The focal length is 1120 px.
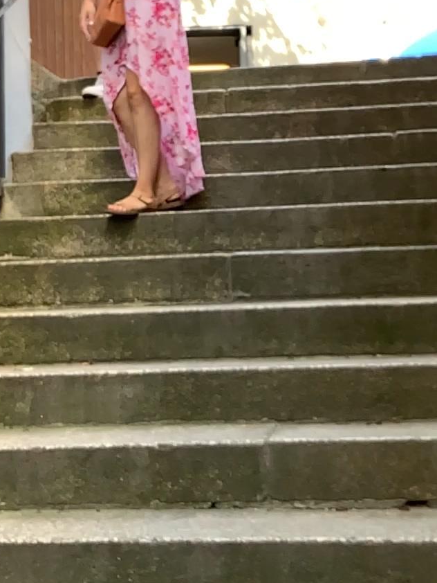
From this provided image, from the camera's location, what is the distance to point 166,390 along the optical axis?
3400mm

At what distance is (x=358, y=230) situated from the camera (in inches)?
161

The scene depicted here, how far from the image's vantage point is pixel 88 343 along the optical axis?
146 inches

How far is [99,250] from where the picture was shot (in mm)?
4277

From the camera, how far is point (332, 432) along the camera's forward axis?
3.08 metres

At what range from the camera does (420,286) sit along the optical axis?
365 centimetres

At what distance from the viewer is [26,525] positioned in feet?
9.52

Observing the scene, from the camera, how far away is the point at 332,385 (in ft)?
10.9

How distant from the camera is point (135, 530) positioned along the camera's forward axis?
9.24 feet
